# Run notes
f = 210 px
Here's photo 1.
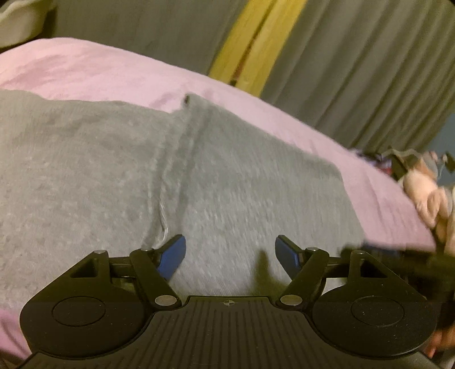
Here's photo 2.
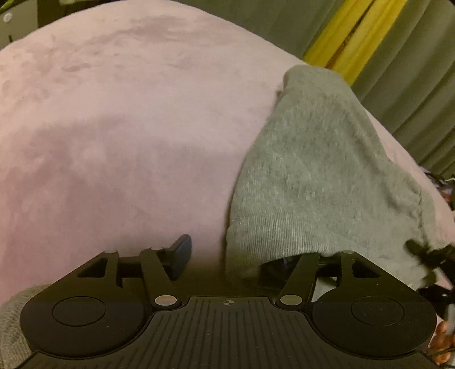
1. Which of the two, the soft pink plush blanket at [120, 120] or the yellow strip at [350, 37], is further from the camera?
the yellow strip
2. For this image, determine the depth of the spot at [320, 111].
about 225 mm
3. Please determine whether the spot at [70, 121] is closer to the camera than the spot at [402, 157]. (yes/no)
yes
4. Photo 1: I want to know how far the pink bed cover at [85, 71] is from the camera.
about 302 mm
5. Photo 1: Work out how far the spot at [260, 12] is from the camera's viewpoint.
about 835 mm
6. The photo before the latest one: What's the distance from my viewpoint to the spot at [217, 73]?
about 1113 mm
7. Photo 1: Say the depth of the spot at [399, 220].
about 431 mm
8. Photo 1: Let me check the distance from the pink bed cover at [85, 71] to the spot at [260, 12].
about 1013 mm
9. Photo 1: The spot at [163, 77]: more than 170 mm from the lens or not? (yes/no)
yes
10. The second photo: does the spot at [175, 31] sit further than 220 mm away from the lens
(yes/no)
yes
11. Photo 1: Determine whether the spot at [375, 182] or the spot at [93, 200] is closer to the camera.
the spot at [93, 200]
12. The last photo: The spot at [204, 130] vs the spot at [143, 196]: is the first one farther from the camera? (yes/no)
yes
